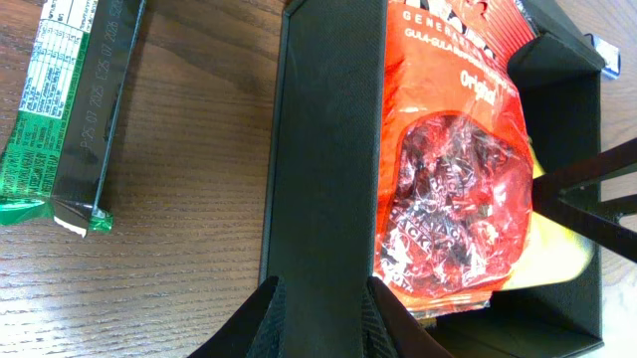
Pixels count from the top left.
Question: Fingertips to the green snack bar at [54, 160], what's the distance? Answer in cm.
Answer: 10.1

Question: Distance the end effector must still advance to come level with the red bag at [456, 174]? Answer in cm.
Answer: 4.8

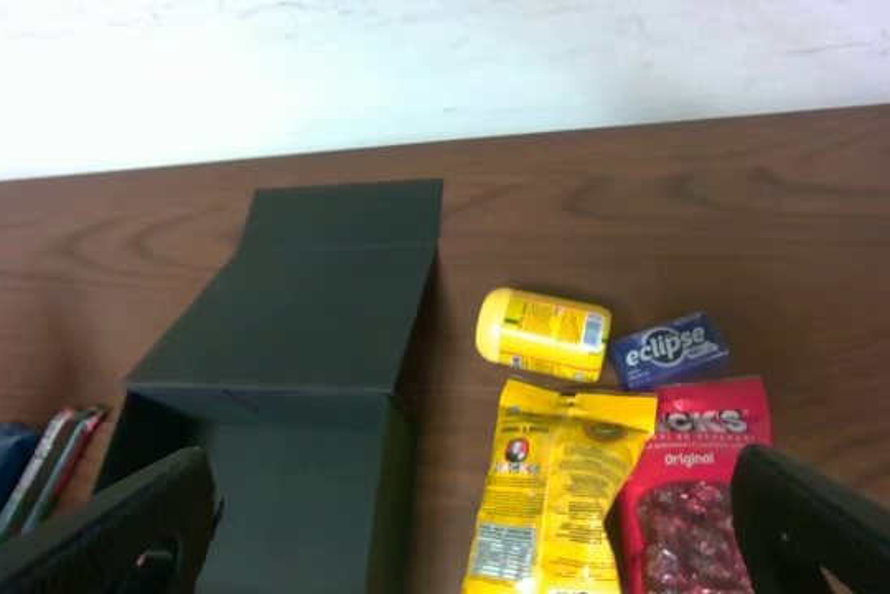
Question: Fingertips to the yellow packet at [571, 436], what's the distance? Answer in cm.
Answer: 27.4

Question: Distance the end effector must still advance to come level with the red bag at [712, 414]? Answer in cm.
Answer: 23.0

